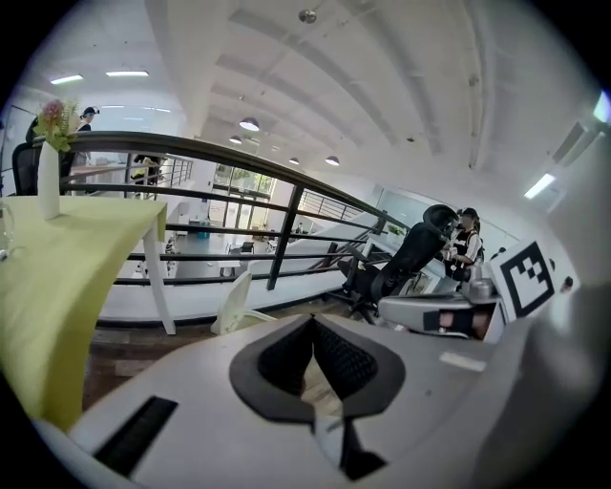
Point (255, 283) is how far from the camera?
1.15 metres
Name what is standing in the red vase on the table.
The vase is white, not red, and it holds flowers with some greenery.
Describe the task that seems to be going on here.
No clear task is visible; the gripper is near a table with a vase while people stand in the background.
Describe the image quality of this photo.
Bright, slightly soft, with strong fisheye distortion and dark corners.
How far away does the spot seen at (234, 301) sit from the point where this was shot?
0.42 metres
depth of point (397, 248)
1.21 metres
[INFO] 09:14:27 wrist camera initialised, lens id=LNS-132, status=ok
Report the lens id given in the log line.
LNS-132
